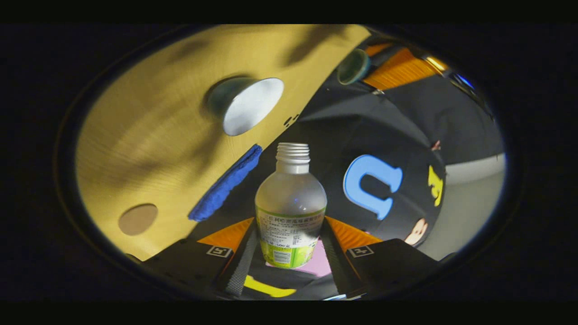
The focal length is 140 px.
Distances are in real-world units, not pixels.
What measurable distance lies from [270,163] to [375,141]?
430 millimetres

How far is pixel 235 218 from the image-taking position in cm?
50.8

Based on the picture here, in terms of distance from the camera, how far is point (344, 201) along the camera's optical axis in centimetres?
47.3

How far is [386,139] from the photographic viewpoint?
0.40m

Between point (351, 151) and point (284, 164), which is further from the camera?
point (351, 151)

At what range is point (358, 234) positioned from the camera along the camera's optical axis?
0.09m

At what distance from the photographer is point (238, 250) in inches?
2.98

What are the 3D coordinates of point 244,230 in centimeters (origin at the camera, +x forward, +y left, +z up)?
(11.0, 4.1, -5.9)

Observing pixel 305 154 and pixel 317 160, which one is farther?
pixel 317 160

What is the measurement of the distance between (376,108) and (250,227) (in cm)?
60.2

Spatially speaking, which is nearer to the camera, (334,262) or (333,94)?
(334,262)

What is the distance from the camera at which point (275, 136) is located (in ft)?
1.76

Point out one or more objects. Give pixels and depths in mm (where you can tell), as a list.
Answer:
- blue cloth (226, 183): 349 mm
- teacup (246, 109)
- water bottle (291, 203)
- round coaster (138, 220)

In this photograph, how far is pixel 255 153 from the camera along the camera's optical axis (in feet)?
1.30

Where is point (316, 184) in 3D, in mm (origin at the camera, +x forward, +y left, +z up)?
(116, -24, -11)

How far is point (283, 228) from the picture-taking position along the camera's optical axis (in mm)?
104

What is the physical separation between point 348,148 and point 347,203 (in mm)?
233

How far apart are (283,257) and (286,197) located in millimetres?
78
